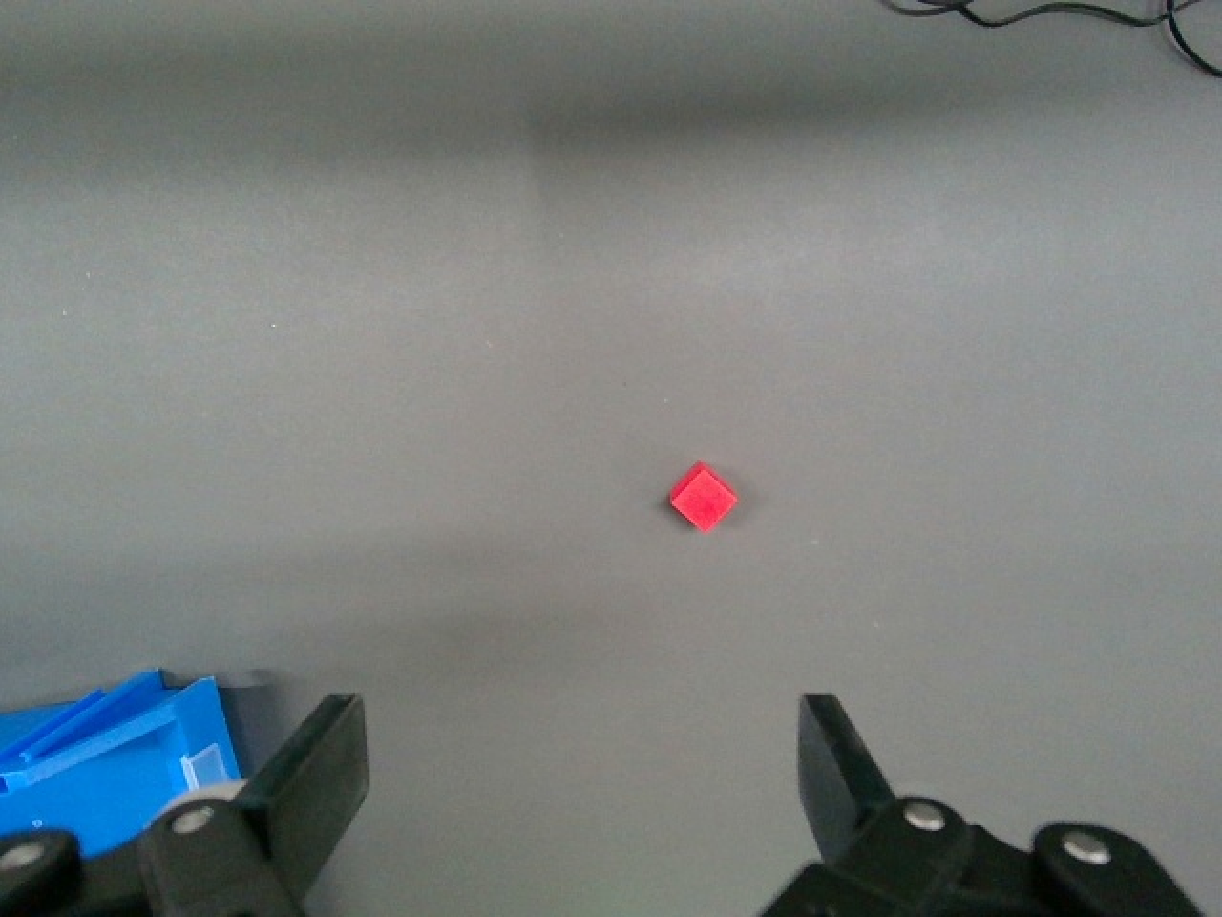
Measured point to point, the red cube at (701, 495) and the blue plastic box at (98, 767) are 54.5 cm apart.
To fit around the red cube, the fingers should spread 4.3 cm.
